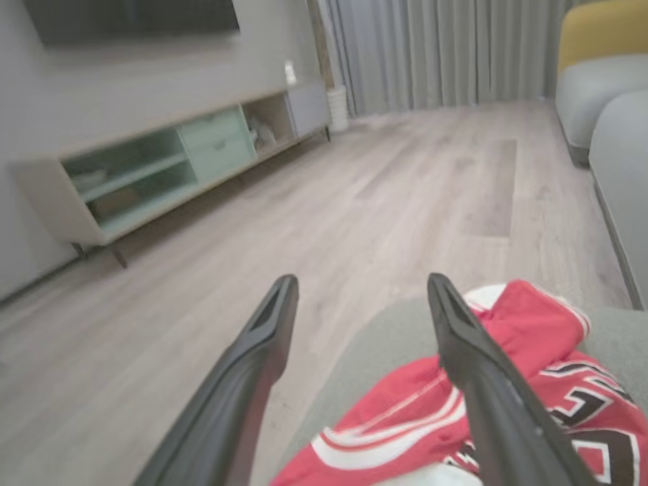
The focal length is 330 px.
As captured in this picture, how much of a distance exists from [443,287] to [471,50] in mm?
3612

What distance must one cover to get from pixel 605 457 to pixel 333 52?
3.990 meters

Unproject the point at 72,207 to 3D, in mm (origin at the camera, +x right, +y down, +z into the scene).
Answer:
(-992, -139, 1398)

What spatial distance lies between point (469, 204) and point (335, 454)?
131.2 centimetres

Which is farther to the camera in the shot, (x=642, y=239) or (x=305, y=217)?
(x=305, y=217)

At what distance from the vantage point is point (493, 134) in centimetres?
210.7

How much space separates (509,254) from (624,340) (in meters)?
0.802

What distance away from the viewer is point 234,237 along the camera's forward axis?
1568mm

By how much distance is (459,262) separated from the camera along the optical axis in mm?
1004

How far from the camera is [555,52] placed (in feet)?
8.654

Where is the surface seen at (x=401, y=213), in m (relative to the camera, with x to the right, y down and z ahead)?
(0.333, -0.126, 1.400)

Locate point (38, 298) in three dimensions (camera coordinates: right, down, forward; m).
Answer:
(-1.209, 0.235, 1.481)

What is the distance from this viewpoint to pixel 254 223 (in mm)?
1663

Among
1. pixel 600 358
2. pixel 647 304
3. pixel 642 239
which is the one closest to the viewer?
pixel 600 358

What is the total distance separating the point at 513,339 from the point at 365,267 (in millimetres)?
899

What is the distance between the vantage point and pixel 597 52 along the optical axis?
1.921 metres

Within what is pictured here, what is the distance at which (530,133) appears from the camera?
196.9 centimetres

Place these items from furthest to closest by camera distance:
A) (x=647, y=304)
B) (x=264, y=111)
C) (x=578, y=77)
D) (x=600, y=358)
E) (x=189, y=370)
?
(x=264, y=111), (x=578, y=77), (x=189, y=370), (x=647, y=304), (x=600, y=358)

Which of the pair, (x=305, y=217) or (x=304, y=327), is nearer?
(x=304, y=327)

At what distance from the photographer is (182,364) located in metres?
0.910

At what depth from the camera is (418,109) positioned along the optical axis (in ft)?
11.148

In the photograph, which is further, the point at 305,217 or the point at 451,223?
the point at 305,217

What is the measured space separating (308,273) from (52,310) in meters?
1.029
